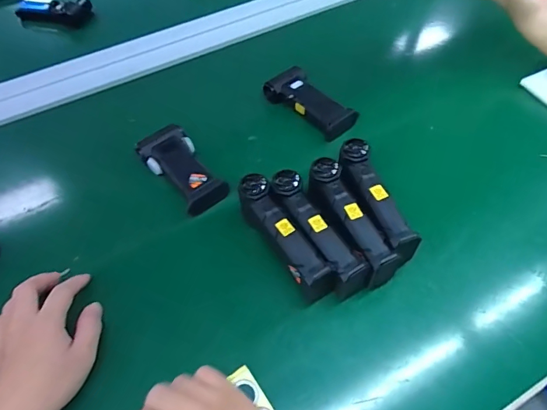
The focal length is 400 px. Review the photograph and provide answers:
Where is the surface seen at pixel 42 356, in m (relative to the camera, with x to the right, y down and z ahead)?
(-0.218, 0.143, 0.372)

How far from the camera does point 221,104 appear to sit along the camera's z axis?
93.8 centimetres

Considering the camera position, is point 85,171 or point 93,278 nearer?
point 93,278

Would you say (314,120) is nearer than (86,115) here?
Yes

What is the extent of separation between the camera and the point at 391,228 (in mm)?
431

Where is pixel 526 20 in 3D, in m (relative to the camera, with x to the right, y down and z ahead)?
(0.393, -0.287, 0.612)

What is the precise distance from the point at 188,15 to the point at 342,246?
79.0 cm

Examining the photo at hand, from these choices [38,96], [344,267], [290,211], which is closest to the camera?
[344,267]

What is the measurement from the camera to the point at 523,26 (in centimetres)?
62.0

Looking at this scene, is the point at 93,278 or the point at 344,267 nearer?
the point at 344,267

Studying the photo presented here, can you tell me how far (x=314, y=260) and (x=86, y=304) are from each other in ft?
0.858

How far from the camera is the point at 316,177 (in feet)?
1.539

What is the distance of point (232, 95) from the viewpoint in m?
0.949

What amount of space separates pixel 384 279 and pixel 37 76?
70.6 centimetres

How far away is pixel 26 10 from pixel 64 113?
0.234 m

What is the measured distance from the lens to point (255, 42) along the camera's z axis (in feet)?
3.020

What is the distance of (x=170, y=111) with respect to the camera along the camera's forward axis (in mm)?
875

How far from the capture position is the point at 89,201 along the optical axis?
1105 millimetres

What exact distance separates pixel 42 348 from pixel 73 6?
2.355 ft

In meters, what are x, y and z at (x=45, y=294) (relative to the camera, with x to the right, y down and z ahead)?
(-0.245, 0.096, 0.425)

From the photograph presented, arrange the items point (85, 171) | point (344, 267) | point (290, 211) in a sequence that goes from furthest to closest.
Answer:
1. point (85, 171)
2. point (290, 211)
3. point (344, 267)

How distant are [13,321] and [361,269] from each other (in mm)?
354

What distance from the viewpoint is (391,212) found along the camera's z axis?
445 mm
